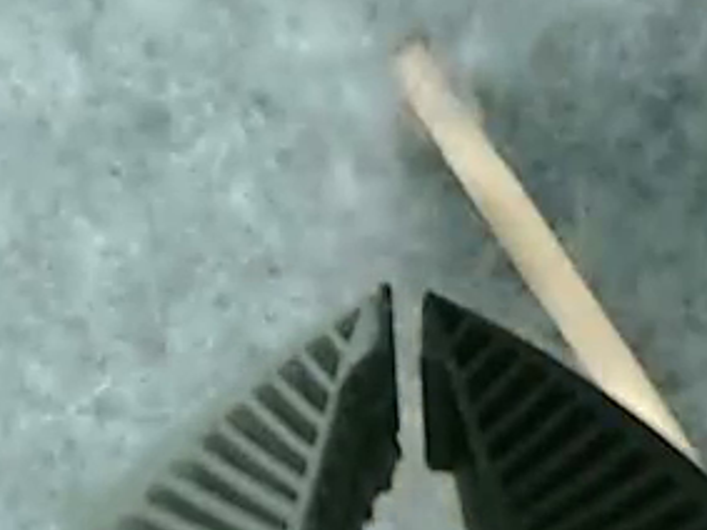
1. Depth of the surface at (316,503) from the viewer?
Around 98 mm.
2. Distance of the surface at (558,68) from the lens?
Around 119 mm.
3. What's the distance from my viewpoint to the surface at (623,468)?
That's 97 mm.
